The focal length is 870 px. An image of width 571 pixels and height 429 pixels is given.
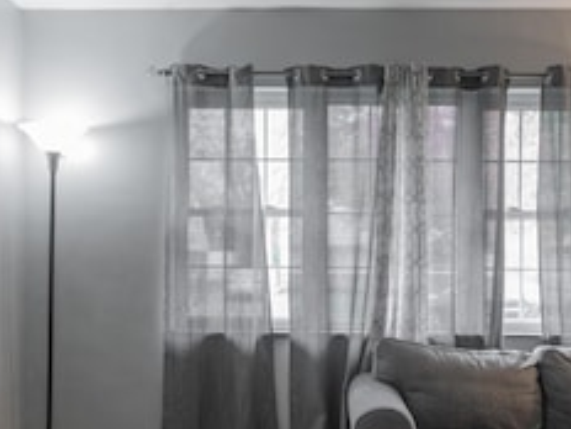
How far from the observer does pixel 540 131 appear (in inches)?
173

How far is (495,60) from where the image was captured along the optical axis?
178 inches

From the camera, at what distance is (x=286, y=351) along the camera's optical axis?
4671 millimetres

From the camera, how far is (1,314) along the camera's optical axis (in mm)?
4616

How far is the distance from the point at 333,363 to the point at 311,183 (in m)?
0.94

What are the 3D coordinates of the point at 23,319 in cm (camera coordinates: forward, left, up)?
(485, 135, -55)

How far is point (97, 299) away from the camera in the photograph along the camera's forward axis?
4811mm

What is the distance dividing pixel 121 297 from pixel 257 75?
1372 millimetres

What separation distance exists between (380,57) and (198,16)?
1.00 m

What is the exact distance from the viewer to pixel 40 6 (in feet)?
15.9

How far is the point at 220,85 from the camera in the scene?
467 centimetres

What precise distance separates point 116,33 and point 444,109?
5.88ft

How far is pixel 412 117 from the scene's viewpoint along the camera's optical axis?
4482mm

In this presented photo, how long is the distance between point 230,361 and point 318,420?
0.55 m

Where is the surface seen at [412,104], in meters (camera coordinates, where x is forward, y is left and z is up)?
(4.49, -0.67, 0.57)

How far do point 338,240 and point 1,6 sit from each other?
2.05m

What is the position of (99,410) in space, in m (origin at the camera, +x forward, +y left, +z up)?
(4.79, 0.95, -1.03)

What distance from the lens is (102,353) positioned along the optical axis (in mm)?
4805
